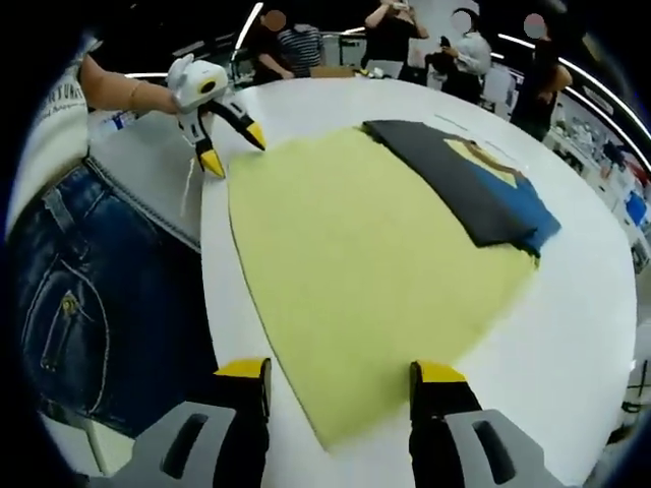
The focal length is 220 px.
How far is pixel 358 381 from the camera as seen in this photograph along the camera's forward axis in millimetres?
117

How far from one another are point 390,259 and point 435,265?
3.8cm

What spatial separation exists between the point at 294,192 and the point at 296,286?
11.7cm

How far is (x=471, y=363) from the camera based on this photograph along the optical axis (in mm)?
114

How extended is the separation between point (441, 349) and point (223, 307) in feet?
0.539

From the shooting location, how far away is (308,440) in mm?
96

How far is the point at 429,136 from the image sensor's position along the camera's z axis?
0.307 m

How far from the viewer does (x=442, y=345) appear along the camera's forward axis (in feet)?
0.410

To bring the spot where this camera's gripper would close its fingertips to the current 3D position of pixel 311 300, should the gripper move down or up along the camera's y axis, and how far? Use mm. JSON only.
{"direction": "up", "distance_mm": 26}

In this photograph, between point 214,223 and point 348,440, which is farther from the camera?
point 214,223

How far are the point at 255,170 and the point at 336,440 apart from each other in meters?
0.312

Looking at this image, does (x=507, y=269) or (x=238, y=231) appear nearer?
(x=507, y=269)

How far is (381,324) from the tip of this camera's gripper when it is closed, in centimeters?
2.5

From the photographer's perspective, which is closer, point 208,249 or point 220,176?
point 208,249

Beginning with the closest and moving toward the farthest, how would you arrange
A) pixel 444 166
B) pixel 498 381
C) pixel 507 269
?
1. pixel 498 381
2. pixel 507 269
3. pixel 444 166

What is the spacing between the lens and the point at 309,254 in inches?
6.91

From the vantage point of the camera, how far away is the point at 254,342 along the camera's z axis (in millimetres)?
136

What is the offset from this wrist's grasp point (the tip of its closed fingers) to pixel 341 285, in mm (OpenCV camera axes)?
(-7, -37, 30)

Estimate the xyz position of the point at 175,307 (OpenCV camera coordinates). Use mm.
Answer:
(-155, 46, 164)

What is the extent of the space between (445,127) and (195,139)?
481 mm

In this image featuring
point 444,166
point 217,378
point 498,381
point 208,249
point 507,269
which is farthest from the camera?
point 444,166

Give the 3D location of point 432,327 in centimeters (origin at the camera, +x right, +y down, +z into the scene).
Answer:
(6.7, 4.7, 13.3)

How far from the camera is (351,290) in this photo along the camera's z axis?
0.155m

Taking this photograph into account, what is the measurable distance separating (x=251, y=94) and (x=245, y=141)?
35.43 inches

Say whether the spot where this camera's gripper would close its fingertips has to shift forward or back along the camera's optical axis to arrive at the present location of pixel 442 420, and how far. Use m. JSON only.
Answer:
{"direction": "back", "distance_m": 0.075}

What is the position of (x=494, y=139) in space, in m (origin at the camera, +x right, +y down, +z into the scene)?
(0.396, -0.298, 0.363)

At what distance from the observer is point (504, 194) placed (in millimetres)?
210
